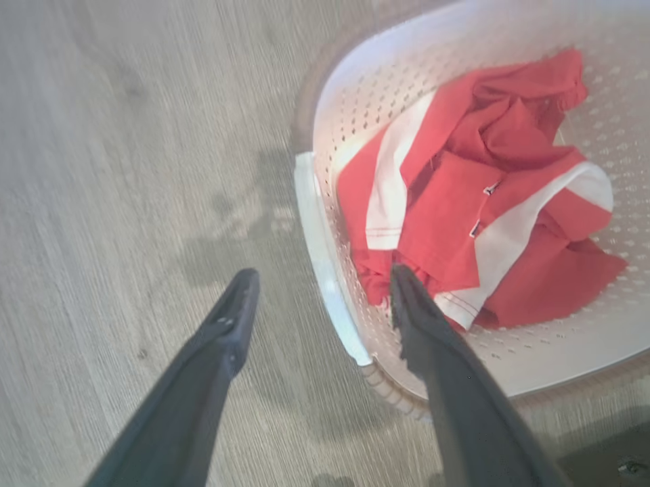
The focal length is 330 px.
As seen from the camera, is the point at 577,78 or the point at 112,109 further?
the point at 112,109

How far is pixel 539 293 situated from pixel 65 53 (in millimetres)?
478

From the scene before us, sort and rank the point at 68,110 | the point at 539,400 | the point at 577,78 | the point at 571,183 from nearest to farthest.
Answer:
1. the point at 539,400
2. the point at 571,183
3. the point at 577,78
4. the point at 68,110

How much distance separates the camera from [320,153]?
0.20m

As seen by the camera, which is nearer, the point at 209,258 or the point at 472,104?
the point at 472,104

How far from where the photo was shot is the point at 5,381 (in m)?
0.33

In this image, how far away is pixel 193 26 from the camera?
1.015 ft

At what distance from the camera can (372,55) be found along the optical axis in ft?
0.60

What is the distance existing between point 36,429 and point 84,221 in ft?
0.73

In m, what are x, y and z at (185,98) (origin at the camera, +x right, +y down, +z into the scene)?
(-0.133, -0.139, 0.315)

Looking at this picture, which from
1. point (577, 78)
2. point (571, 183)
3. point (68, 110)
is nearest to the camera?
point (571, 183)

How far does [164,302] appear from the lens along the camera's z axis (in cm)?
32.9

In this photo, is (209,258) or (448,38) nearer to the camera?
(448,38)

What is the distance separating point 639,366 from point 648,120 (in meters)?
0.20

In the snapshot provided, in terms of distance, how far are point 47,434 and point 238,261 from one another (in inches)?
10.60

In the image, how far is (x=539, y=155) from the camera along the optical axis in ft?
0.81

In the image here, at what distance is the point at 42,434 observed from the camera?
0.34m

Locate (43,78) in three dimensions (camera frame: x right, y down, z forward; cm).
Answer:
(-27.1, -15.9, 31.1)

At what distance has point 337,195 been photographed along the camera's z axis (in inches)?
11.52

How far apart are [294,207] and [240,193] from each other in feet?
0.17

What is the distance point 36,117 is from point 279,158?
238 mm

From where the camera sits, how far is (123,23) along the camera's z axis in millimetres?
308

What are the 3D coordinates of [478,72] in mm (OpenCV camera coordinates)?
(120, -135, 252)
